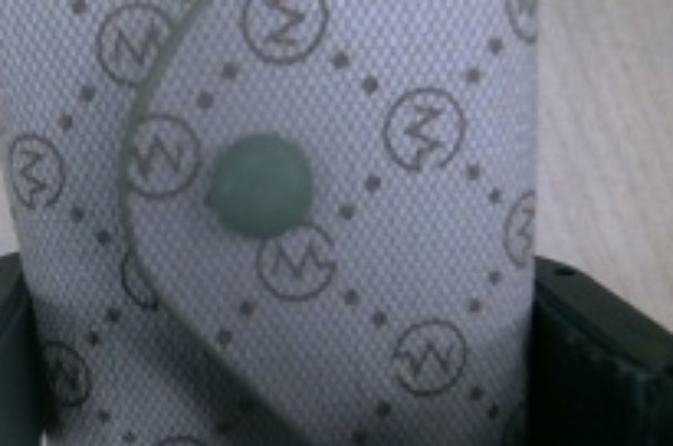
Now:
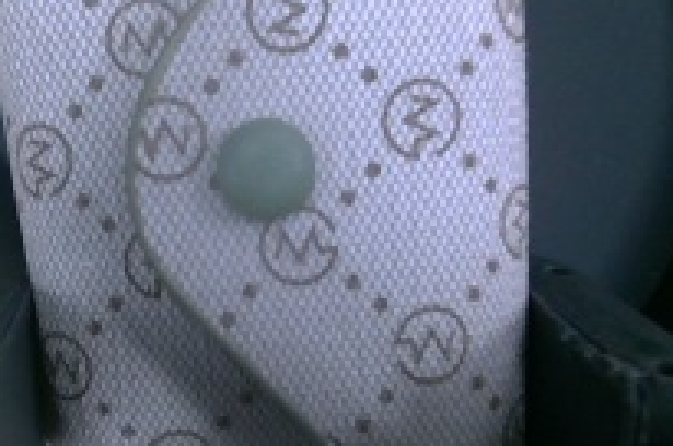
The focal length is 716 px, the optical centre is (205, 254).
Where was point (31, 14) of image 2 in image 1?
moved
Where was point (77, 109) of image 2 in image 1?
moved
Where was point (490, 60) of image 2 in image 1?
moved
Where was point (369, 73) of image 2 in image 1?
moved
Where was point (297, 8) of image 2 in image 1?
moved
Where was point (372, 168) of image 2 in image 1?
moved
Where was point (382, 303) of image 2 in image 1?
moved
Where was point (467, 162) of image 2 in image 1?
moved
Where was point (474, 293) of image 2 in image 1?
moved
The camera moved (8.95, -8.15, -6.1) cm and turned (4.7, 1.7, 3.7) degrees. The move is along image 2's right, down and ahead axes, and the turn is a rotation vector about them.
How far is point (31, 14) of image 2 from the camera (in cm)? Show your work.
Same point in image 1: it moved, so can't triangulate
Estimated depth: about 6.7 cm
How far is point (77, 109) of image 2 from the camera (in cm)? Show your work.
Same point in image 1: it moved, so can't triangulate
Estimated depth: about 6.7 cm
